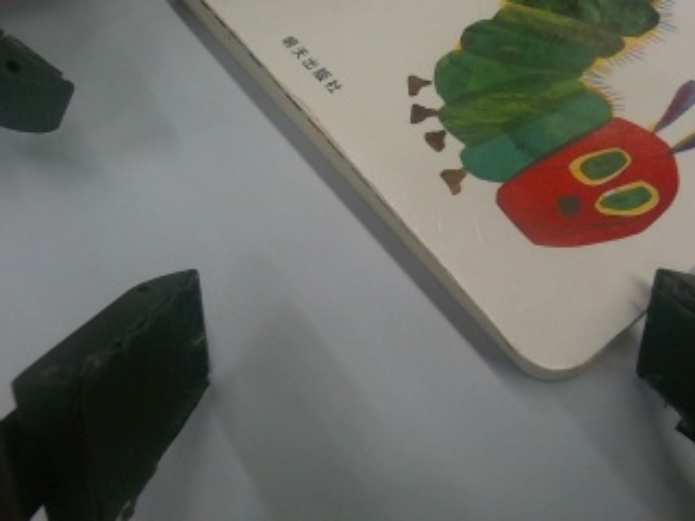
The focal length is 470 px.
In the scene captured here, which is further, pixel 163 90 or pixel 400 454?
pixel 163 90

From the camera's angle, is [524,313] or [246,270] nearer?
[524,313]

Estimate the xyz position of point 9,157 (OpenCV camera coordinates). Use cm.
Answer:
(-9.7, -3.0, 14.2)

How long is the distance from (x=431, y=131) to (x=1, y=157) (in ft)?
0.406

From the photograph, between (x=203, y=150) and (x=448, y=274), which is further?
(x=203, y=150)

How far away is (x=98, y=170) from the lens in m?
0.136

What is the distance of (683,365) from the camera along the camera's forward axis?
0.071 m

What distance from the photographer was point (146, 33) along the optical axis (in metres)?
0.162

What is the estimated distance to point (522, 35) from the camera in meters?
0.130

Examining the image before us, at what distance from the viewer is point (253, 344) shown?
106 mm

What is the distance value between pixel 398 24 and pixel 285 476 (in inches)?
4.88

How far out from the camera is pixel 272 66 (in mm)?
133

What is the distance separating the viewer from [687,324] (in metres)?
0.069

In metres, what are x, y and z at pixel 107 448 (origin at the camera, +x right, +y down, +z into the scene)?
(-0.031, 0.024, 0.062)

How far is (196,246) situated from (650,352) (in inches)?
3.96

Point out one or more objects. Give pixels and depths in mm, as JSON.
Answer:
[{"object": "book", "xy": [528, 163], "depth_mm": 102}]

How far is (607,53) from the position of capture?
122mm

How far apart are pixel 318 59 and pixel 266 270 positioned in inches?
2.45
